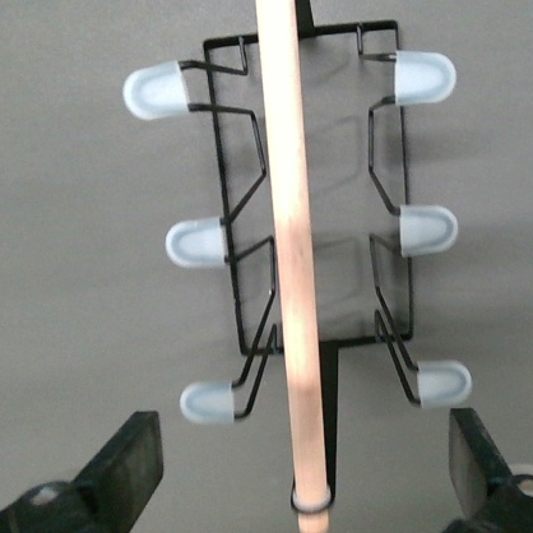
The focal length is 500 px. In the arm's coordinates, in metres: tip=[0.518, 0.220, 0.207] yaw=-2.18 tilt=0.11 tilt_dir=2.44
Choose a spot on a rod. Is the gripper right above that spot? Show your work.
Rod: pixel (286, 237)
Spot straight below the gripper: (313, 393)
Gap right in the image ~ -0.009 m
Gap up in the image ~ 0.063 m
Image right, in the arm's axes = (cos(yaw), sin(yaw)) = (cos(-2.18), sin(-2.18)) = (-0.572, -0.820)
Image up, in the arm's axes = (-sin(yaw), cos(yaw)) = (0.820, -0.572)
Move = gap right * image right + gap up * image up = -0.009 * (-0.572, -0.820) + 0.063 * (0.820, -0.572) = (0.057, -0.029) m
New position = tip + move = (0.518, 0.220) + (0.057, -0.029) = (0.575, 0.191) m
Distance to move = sqrt(0.057**2 + (-0.029)**2) = 0.064 m
Lined up (within 0.02 m)? 0.064 >= 0.02, so no
